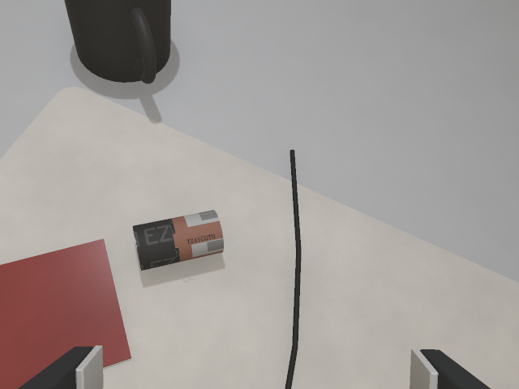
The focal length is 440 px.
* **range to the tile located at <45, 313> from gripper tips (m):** 0.214
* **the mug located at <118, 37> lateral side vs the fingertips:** left
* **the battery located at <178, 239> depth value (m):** 0.307
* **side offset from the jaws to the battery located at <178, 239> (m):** 0.055 to the left
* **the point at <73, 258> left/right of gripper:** left
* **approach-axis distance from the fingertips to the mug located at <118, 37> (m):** 0.228
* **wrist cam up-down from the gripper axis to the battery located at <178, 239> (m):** 0.008 up
